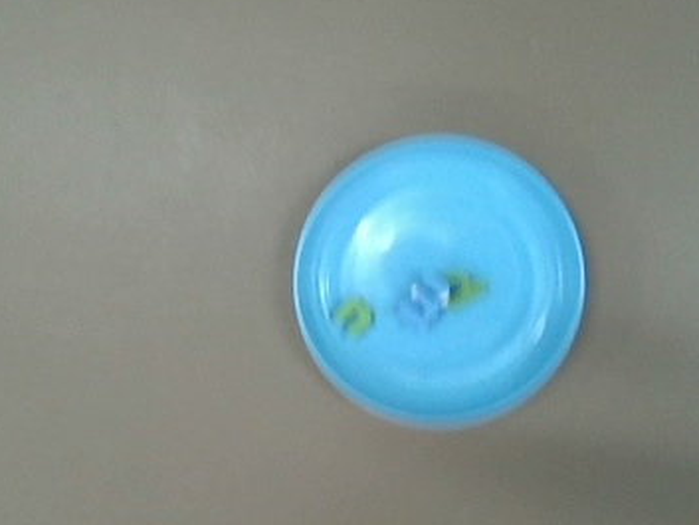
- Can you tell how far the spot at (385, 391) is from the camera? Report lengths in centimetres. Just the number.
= 56.1
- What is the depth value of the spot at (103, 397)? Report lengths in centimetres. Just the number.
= 58.9
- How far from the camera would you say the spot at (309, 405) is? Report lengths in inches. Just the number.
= 22.7
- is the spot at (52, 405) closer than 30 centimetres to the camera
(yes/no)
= No.
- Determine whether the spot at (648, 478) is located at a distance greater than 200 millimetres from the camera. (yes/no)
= Yes.
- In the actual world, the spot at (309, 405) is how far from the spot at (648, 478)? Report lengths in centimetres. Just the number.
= 24.9
